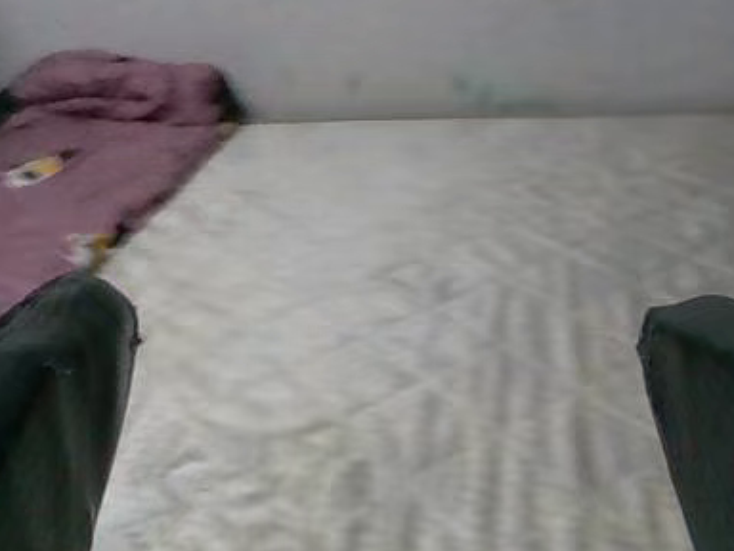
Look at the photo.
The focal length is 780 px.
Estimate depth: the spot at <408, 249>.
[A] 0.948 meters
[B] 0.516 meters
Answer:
[A] 0.948 meters
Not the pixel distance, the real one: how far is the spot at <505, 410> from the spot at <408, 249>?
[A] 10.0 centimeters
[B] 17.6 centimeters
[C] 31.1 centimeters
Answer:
[C] 31.1 centimeters
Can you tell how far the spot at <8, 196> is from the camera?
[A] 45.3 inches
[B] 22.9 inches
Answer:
[A] 45.3 inches
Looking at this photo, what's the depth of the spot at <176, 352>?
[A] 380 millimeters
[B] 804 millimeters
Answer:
[B] 804 millimeters
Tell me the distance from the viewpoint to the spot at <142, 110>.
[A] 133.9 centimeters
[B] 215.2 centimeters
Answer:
[A] 133.9 centimeters
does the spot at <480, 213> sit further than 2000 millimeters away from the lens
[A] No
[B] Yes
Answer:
[A] No
